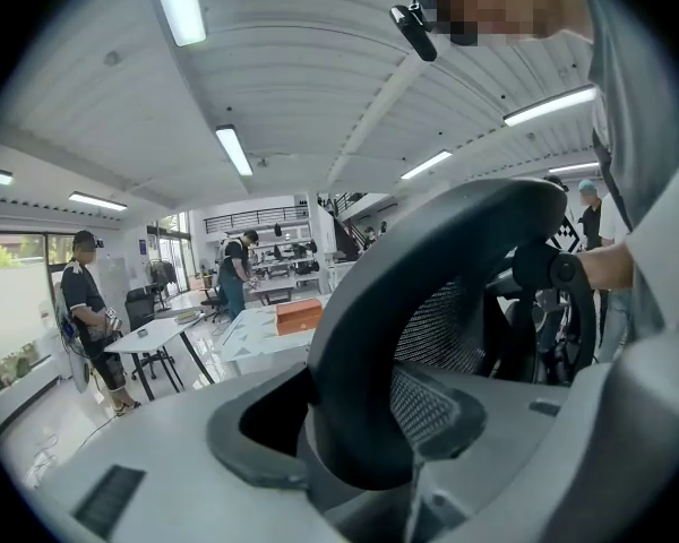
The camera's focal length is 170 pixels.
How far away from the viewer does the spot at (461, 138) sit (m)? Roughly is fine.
2.1 m.

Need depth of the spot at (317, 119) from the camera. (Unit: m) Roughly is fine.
1.8 m.

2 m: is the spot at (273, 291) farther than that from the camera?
Yes.

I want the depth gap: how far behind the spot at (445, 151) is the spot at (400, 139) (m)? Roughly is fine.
0.3 m.

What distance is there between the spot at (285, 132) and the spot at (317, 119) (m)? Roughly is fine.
0.5 m.

